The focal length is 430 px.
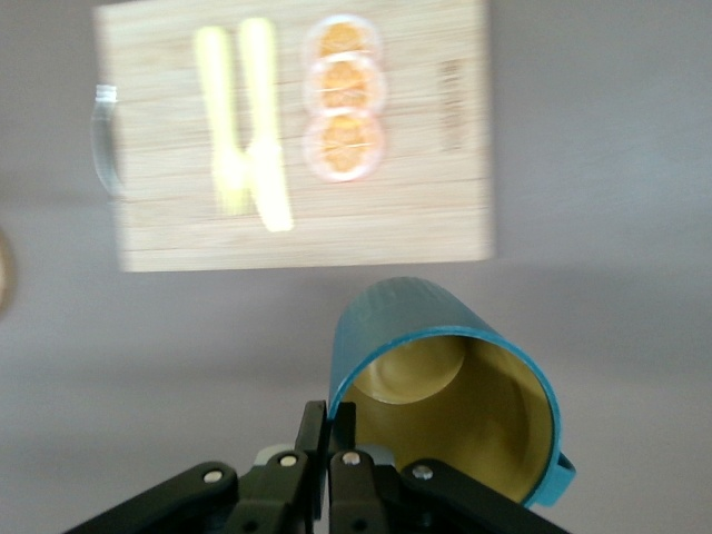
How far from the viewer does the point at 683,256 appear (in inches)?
12.74

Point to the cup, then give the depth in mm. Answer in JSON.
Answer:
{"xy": [445, 388], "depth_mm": 231}

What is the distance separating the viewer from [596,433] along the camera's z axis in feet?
1.149

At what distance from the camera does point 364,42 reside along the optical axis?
336 mm

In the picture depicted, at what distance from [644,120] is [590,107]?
0.040 meters

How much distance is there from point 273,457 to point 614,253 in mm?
316

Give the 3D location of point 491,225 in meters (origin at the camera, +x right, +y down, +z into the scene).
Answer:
(0.106, -0.035, 0.346)

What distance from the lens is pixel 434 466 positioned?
0.361 feet

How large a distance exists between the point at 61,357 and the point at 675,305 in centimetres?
57.1

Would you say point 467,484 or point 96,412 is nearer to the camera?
point 467,484

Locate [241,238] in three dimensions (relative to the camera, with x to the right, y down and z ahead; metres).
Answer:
(-0.103, -0.027, 0.380)

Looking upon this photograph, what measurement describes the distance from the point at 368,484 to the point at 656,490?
1.186ft

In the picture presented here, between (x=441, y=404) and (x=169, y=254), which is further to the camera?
(x=169, y=254)

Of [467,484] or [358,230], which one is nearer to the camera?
[467,484]

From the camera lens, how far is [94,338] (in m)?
0.434

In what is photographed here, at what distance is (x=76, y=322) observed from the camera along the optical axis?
17.19 inches

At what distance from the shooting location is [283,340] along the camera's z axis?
0.391 meters

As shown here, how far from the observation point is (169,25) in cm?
37.0
